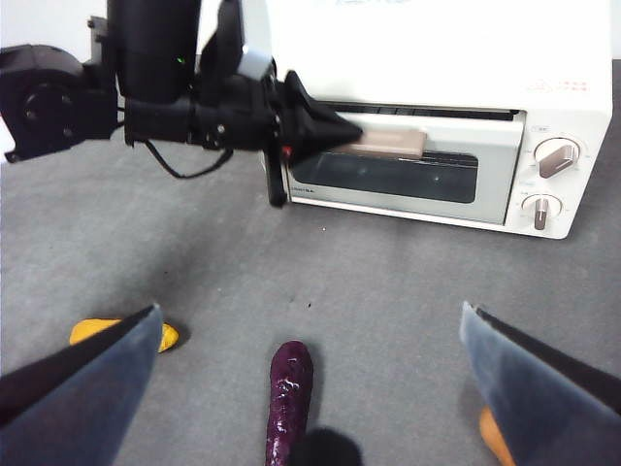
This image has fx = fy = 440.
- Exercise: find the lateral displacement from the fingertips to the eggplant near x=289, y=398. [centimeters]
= left by 2.7
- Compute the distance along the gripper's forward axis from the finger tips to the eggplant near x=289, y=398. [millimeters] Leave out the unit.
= 224
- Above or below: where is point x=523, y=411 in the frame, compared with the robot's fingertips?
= below
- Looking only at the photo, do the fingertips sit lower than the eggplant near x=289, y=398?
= no
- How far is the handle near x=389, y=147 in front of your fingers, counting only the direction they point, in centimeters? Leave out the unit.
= 28.8
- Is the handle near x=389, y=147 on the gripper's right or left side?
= right
